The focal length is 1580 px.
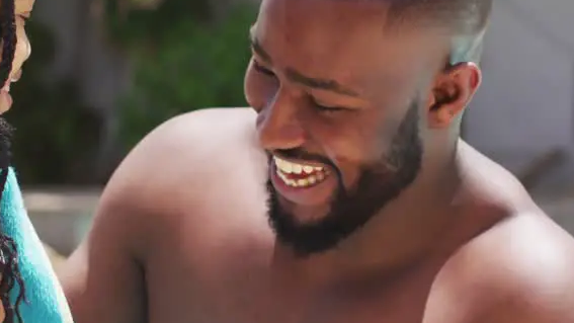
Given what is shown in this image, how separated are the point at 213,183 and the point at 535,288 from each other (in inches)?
23.2

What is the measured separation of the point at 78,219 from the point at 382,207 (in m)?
5.97

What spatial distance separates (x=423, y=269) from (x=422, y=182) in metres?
0.12

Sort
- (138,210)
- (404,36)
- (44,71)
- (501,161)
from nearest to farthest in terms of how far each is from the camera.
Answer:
1. (404,36)
2. (138,210)
3. (501,161)
4. (44,71)

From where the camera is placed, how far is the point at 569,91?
1085cm

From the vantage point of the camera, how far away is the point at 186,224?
95.8 inches

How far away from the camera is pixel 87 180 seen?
1264cm

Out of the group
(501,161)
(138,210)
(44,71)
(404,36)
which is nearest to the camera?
(404,36)

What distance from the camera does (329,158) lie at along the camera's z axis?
2.13m

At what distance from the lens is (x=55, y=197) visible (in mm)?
8609

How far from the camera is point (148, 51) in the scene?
11699 mm

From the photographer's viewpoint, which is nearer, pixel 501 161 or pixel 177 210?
pixel 177 210

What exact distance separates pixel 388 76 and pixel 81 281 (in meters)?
0.67

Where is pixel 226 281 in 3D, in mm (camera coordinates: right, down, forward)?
(-91, 180, 2346)

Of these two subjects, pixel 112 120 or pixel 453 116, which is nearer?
pixel 453 116

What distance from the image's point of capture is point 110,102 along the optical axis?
13.3 meters

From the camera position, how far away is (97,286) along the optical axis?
97.2 inches

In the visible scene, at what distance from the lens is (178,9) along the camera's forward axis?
11.6 meters

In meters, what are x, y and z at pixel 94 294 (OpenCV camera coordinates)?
(-0.30, 0.21, 2.47)

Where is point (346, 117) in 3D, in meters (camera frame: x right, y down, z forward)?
(0.08, -0.06, 2.11)

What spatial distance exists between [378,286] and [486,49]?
8.84 meters

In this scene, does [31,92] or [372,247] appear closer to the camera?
[372,247]

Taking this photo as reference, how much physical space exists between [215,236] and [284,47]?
40 centimetres
